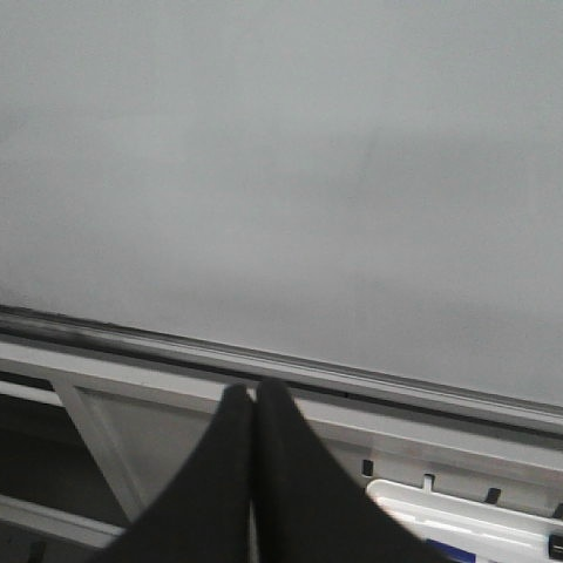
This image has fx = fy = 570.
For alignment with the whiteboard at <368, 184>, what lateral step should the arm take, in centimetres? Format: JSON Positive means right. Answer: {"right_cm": 4.8}
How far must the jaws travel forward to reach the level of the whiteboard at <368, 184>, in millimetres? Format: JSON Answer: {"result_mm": 140}
